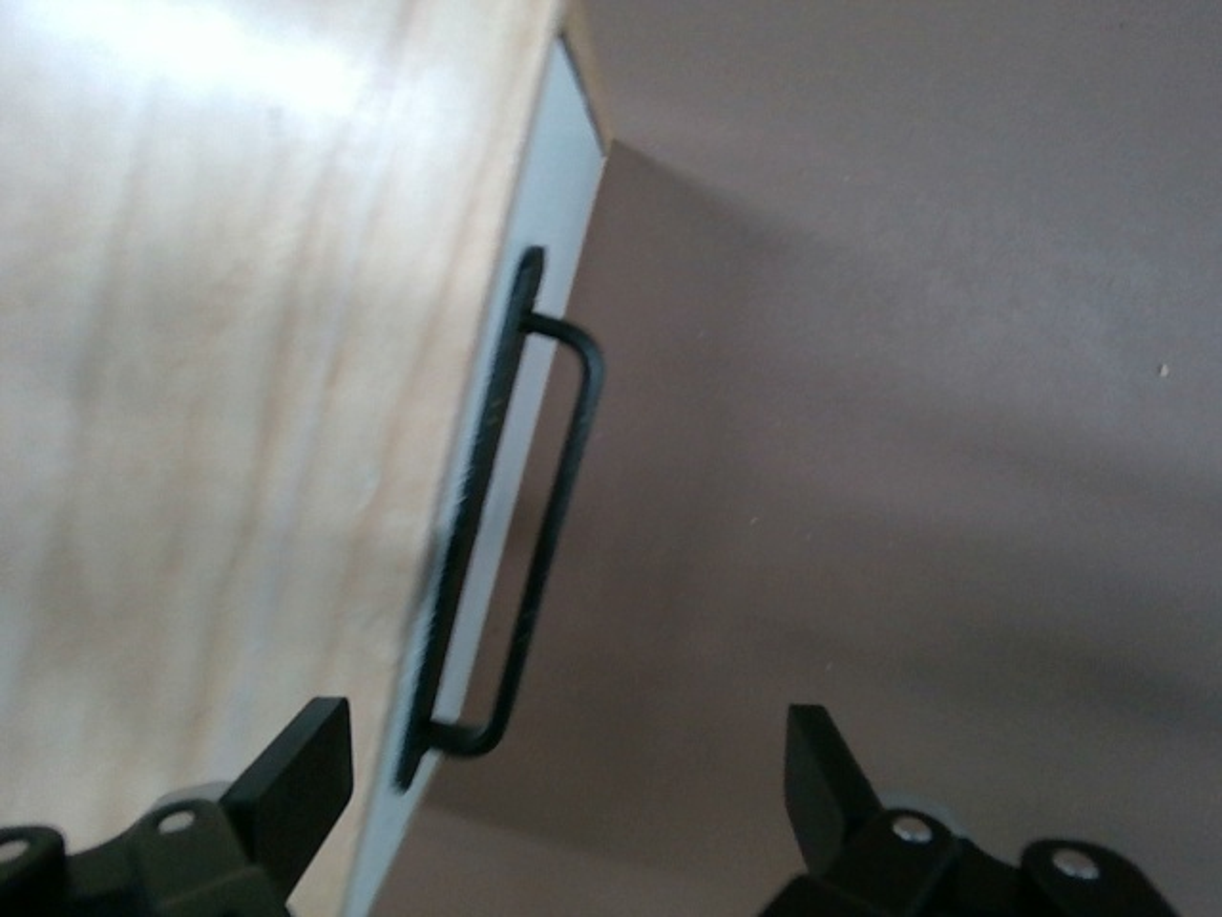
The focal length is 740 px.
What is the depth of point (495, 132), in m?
0.182
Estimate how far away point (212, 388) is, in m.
0.199
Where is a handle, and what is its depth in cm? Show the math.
Location: (461, 740)
Edges: (452, 754), (561, 320)
Apparent span = √((561 - 452)² + (754 - 320)²) = 447 px
Actual span ≈ 15.0 cm
Depth = focal length × actual span / apparent span = 740 × 15.0 / 447 = 24.8 cm
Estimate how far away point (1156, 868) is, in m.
0.443
